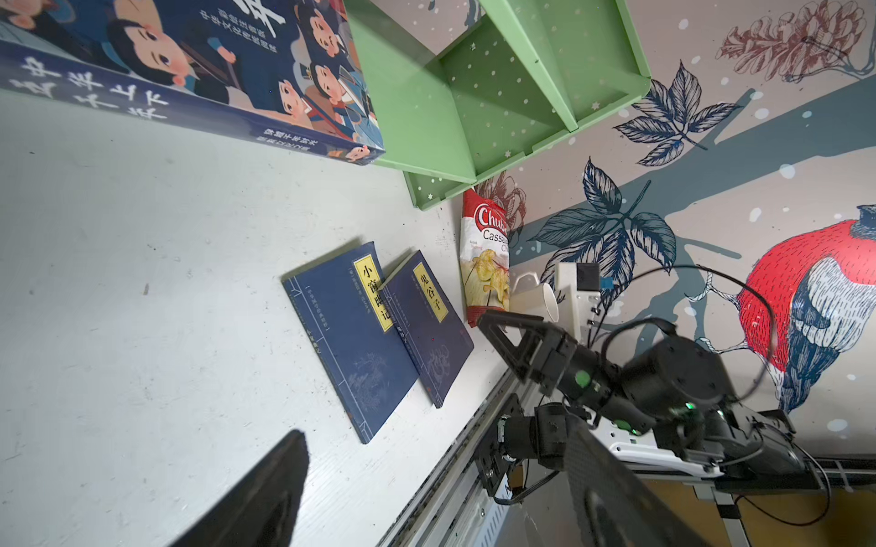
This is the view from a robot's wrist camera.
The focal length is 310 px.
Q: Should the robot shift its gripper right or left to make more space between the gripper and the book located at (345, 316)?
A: right
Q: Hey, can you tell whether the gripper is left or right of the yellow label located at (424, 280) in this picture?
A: right
